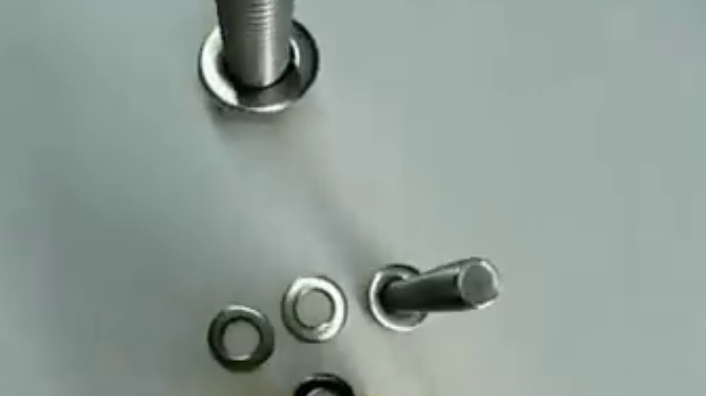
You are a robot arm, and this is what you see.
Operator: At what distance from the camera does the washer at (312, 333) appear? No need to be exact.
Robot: 5 in
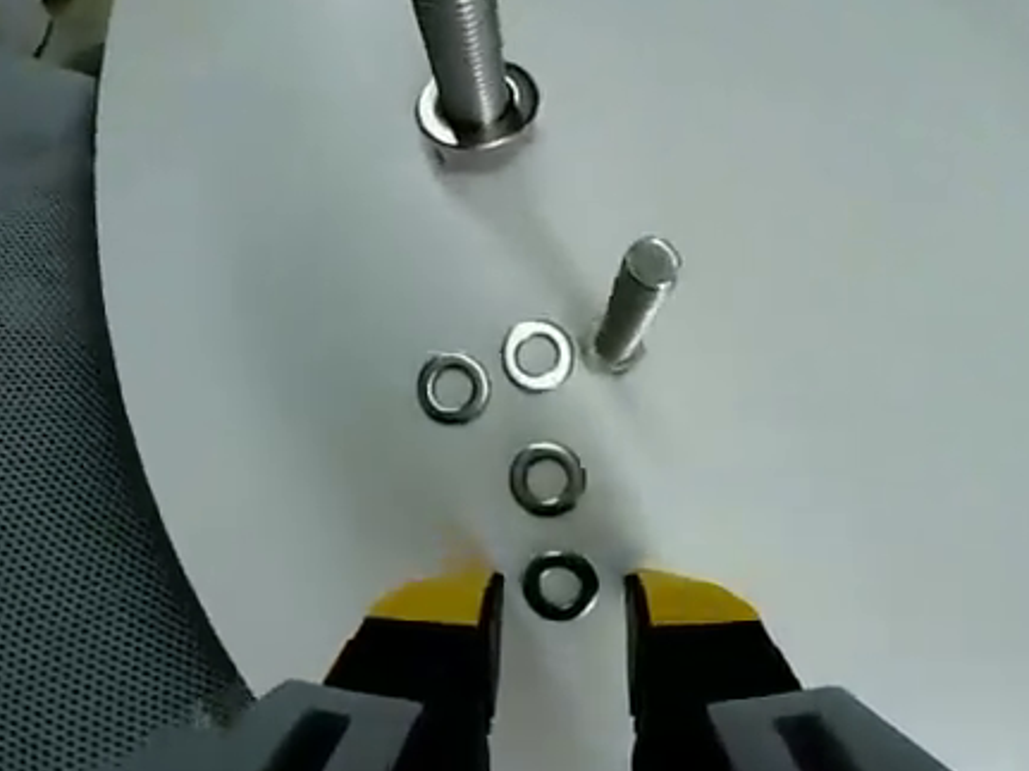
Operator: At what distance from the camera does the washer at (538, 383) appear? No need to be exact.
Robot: 5 in
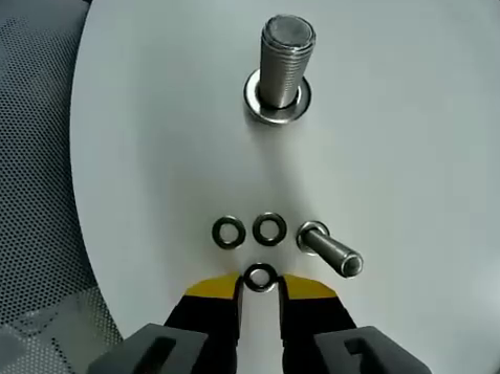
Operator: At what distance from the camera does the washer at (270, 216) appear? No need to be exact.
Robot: 5 in
